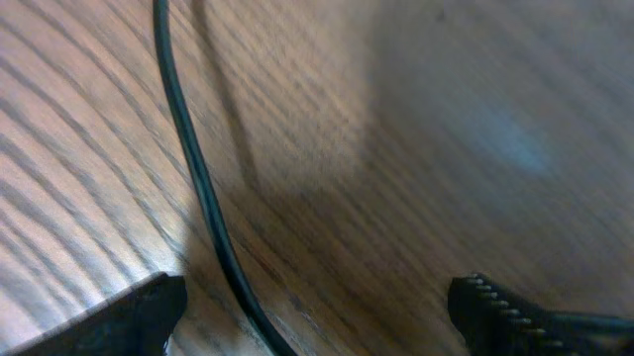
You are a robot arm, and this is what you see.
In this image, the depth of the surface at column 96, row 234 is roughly 10.4 cm.
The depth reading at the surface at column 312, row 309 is 10.8 cm.
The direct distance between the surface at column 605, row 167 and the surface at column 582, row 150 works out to 1.1 cm.
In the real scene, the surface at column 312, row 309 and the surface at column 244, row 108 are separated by 7.2 cm, point to point.
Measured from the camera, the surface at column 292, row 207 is 11.0 cm away.
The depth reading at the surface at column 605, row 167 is 12.0 cm.
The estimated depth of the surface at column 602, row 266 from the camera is 11.6 cm.
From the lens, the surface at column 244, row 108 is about 11.2 cm away.
